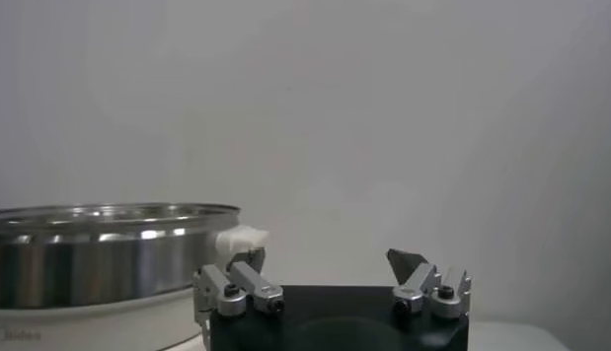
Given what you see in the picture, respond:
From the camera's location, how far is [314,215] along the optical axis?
63.5 centimetres

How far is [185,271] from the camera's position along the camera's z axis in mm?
310

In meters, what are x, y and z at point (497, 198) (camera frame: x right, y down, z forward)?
(0.342, 0.041, 0.570)

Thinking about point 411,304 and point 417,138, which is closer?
point 411,304

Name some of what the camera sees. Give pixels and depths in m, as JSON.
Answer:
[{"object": "steamer", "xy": [102, 254], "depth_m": 0.266}]

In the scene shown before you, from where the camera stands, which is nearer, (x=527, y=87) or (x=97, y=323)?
(x=97, y=323)

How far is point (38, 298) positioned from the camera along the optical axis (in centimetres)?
25.4

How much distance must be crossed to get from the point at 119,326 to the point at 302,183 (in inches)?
15.58

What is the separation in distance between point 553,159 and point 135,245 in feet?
2.092

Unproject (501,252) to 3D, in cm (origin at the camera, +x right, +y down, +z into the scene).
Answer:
(35.1, 13.8, 57.1)

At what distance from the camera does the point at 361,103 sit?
601 mm

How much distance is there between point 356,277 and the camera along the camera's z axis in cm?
63.1

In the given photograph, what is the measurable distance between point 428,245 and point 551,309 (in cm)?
23.2

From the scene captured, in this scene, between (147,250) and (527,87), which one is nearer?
(147,250)

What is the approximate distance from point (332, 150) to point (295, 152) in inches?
2.71

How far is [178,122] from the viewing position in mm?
635

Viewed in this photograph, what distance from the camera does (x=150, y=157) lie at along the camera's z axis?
25.42 inches

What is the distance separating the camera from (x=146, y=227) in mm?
288
